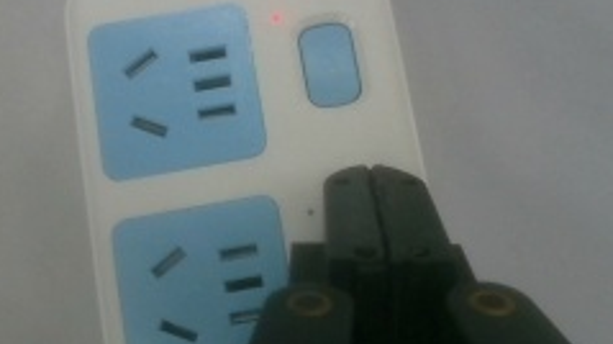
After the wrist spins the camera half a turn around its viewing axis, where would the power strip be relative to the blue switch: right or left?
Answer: right
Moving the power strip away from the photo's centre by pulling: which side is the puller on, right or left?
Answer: left
